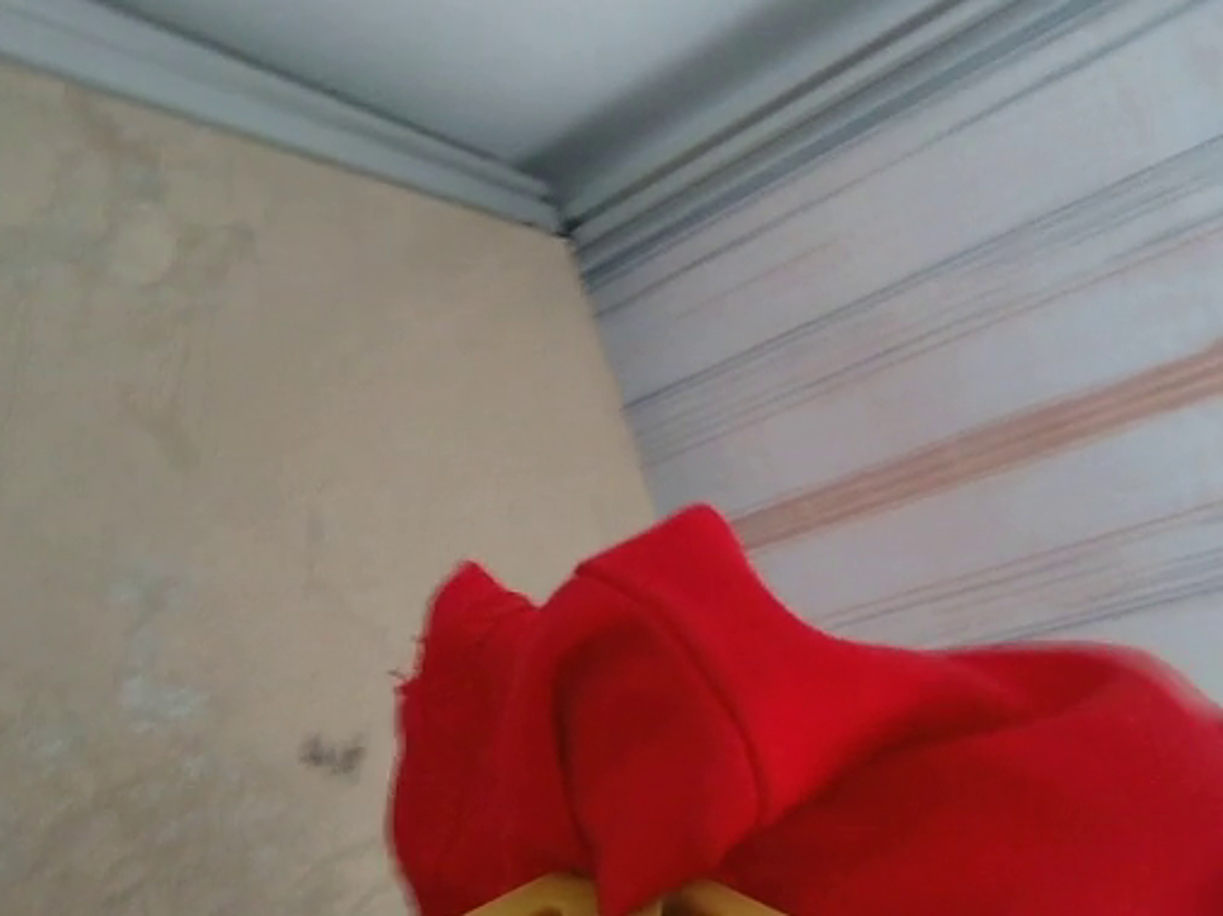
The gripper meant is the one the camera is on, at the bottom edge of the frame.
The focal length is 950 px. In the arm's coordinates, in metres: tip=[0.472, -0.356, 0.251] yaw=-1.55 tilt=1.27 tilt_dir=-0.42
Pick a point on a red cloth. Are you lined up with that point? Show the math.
Red cloth: at (1040, 827)
Spot straight below the gripper: left of the image
Gap right in the image: about 0.027 m
Gap up in the image: about 0.008 m
Image right, in the arm's axes = (cos(yaw), sin(yaw)) = (cos(-1.55), sin(-1.55)) = (0.021, -1.000)
Image up, in the arm's axes = (-sin(yaw), cos(yaw)) = (1.000, 0.021)
Move = gap right * image right + gap up * image up = 0.027 * (0.021, -1.000) + 0.008 * (1.000, 0.021) = (0.009, -0.027) m
New position = tip + move = (0.472, -0.356) + (0.009, -0.027) = (0.481, -0.383) m
Length of the move = sqrt(0.009^2 + (-0.027)^2) = 0.028 m
Lined up (within 0.02 m)? 0.028 >= 0.02, so no
